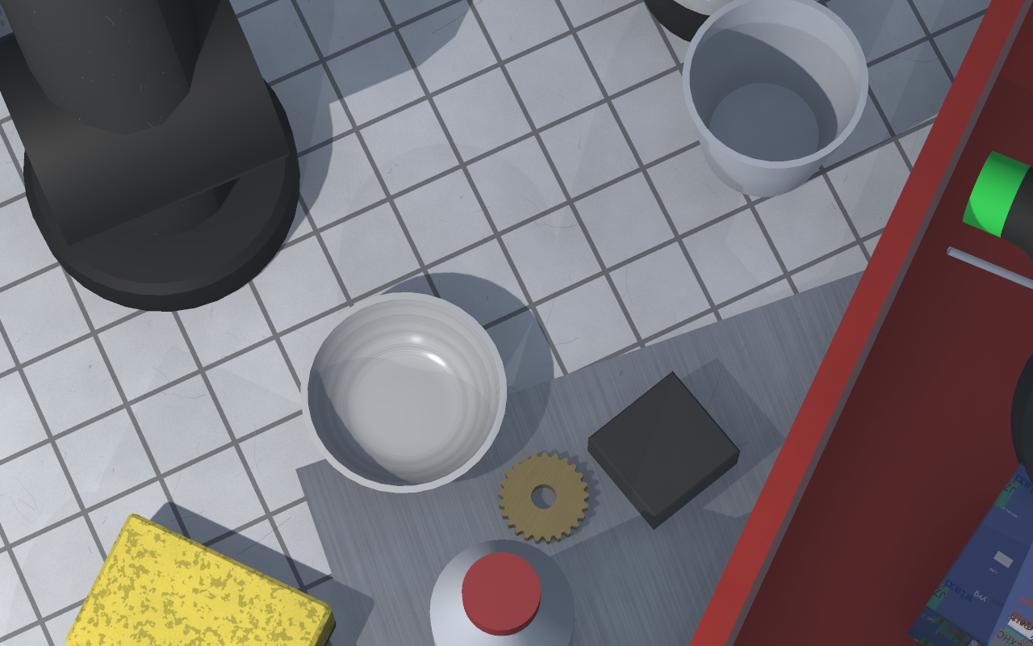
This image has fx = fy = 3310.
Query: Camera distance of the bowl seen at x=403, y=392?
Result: The depth is 1.42 m.
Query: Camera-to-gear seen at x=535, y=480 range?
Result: 1.40 m or so.
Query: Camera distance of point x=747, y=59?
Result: Around 1.43 m.
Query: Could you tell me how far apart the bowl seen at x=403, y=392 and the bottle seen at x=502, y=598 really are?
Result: The distance is about 0.18 m.
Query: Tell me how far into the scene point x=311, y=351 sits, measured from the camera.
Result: It's roughly 1.40 m from the lens.
